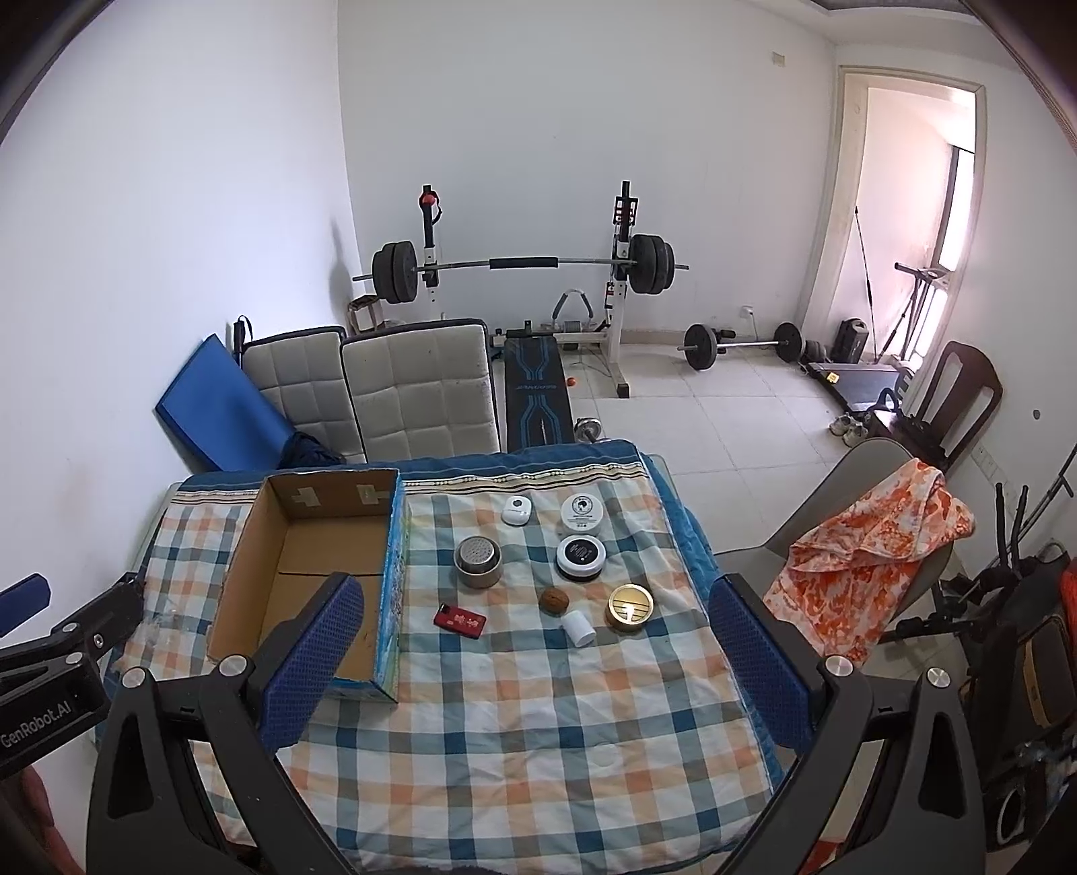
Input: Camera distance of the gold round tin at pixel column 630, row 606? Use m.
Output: 0.538
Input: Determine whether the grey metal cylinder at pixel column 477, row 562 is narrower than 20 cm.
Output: yes
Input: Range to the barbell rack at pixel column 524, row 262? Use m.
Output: 1.879
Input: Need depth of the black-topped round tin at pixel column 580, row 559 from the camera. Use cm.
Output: 59.9
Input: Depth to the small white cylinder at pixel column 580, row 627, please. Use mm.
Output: 519
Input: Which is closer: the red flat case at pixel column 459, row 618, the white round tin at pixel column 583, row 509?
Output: red flat case
